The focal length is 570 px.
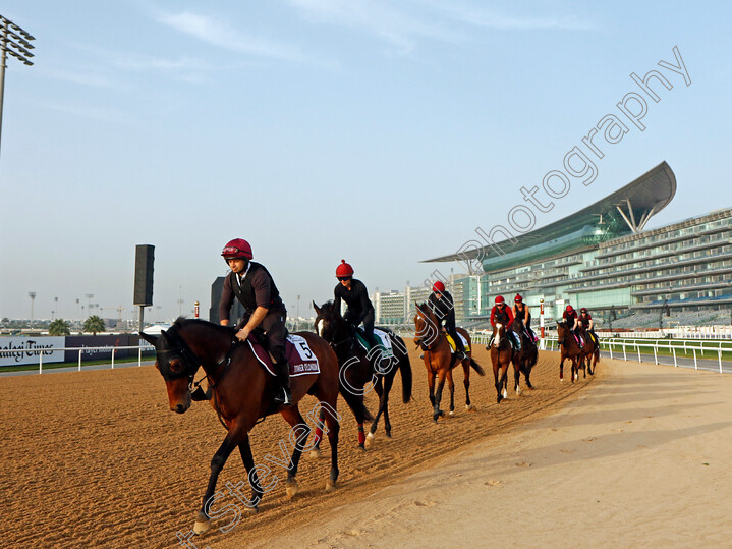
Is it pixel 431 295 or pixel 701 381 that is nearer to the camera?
pixel 431 295

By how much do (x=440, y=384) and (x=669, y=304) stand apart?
2996 inches

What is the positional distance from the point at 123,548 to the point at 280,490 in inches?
65.6

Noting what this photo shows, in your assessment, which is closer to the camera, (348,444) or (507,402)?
(348,444)

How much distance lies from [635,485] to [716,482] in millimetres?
733

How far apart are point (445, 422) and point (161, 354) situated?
19.0 ft

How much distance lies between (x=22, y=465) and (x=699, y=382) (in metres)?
14.5

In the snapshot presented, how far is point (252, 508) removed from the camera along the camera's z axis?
4553mm

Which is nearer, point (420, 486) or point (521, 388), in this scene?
point (420, 486)

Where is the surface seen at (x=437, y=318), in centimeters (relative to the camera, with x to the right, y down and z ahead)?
(114, 71, 927)

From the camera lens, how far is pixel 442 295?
960cm

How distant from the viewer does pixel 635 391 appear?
12.5m

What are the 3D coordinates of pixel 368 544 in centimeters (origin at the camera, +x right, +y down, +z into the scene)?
(1, 174, 370)

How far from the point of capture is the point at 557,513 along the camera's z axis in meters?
4.27

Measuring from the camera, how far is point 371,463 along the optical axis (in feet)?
20.3

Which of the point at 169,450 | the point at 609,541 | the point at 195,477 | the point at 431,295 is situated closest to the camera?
the point at 609,541

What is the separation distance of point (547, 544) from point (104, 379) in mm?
15628

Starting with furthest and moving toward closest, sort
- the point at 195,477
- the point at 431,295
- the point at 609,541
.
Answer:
the point at 431,295 > the point at 195,477 > the point at 609,541

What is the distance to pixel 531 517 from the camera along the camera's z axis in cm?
419

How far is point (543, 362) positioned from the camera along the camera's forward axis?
25967mm

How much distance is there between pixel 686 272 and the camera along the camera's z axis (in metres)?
75.9

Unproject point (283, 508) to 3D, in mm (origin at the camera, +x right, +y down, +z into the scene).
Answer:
(-673, 1907, 4659)

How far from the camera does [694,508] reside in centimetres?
433
